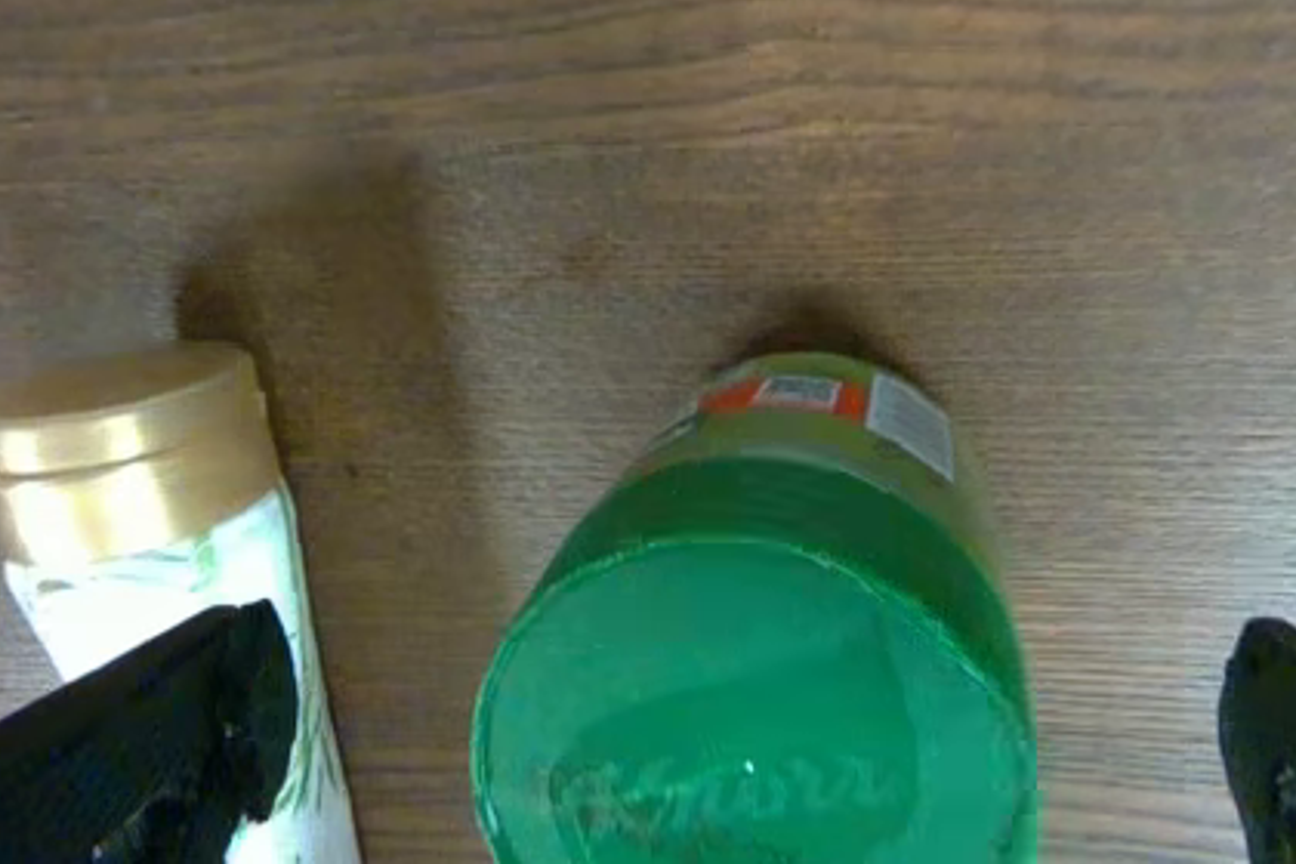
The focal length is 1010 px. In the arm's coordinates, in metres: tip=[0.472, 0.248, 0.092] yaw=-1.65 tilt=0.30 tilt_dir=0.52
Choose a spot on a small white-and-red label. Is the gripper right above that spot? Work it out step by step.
Small white-and-red label: pixel (816, 396)
Spot straight below the gripper: (756, 596)
Error right in the picture ≈ 0.001 m
Error up in the picture ≈ 0.010 m
Picture right, in the arm's axes = (cos(yaw), sin(yaw)) = (cos(-1.65), sin(-1.65)) = (-0.079, -0.997)
Picture up, in the arm's axes = (-sin(yaw), cos(yaw)) = (0.997, -0.079)
Move = error right × picture right + error up × picture up = 0.001 × (-0.079, -0.997) + 0.010 × (0.997, -0.079) = (0.010, -0.002) m
New position = tip + move = (0.472, 0.248) + (0.010, -0.002) = (0.482, 0.246) m
Length of the move = √(0.010² + (-0.002)²) = 0.010 m
Lined up (within 0.02 m)? 0.010 < 0.02, so yes
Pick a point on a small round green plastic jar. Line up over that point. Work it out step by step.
Small round green plastic jar: pixel (757, 677)
Spot straight below the gripper: (756, 596)
Error right in the picture ≈ 0.001 m
Error up in the picture ≈ -0.009 m
Picture right, in the arm's axes = (cos(yaw), sin(yaw)) = (cos(-1.65), sin(-1.65)) = (-0.079, -0.997)
Picture up, in the arm's axes = (-sin(yaw), cos(yaw)) = (0.997, -0.079)
Move = error right × picture right + error up × picture up = 0.001 × (-0.079, -0.997) + (-0.009) × (0.997, -0.079) = (-0.009, 0.000) m
New position = tip + move = (0.472, 0.248) + (-0.009, 0.000) = (0.463, 0.248) m
Length of the move = √((-0.009)² + 0.000²) = 0.009 m
Lined up to begin with (within 0.02 m)? 0.009 < 0.02, so yes
